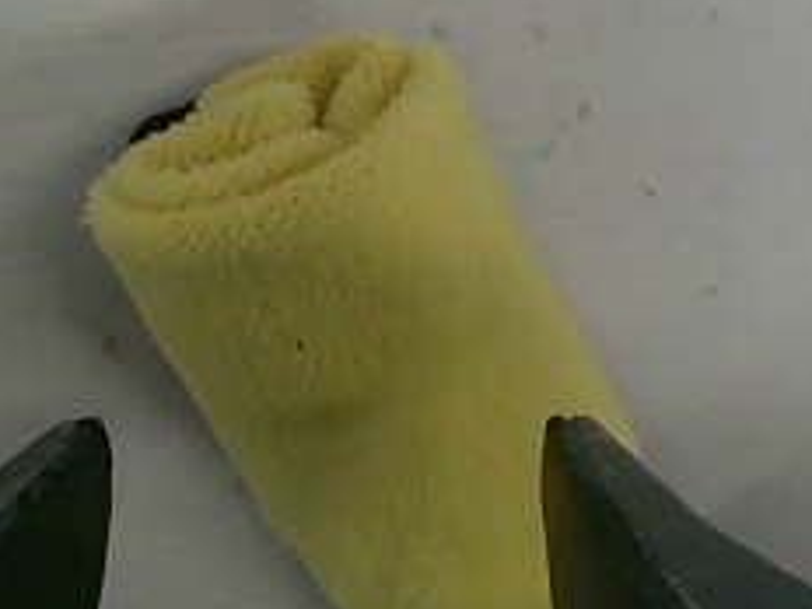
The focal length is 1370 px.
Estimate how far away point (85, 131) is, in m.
0.193
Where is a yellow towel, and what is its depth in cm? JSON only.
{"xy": [323, 257], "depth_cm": 17.5}
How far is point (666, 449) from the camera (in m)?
0.249
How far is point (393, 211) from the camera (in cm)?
17.9
